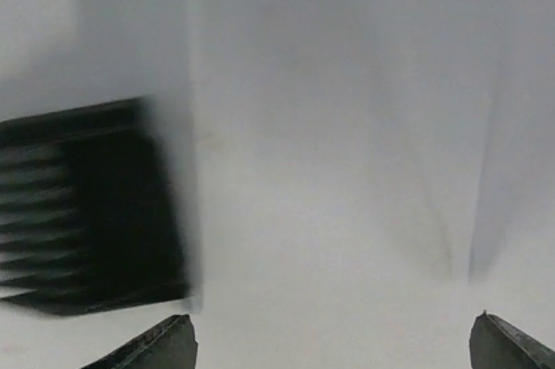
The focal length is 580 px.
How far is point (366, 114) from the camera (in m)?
0.141
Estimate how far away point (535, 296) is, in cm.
16.1
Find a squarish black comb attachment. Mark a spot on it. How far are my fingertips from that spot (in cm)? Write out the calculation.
Where the fingertips would meet: pixel (333, 329), depth: about 14.9 cm
Squarish black comb attachment: pixel (65, 177), depth: about 14.1 cm
Forward = object depth - fingertip depth = 14.1 - 14.9 = -0.8 cm
Right of the fingertips: about -6.5 cm
Down from the fingertips: about -3.8 cm
Total distance = sqrt(forward^2 + right^2 + down^2) = sqrt((-0.8)^2 + (-6.5)^2 + (-3.8)^2) = 7.6 cm
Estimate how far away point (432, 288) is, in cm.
15.8
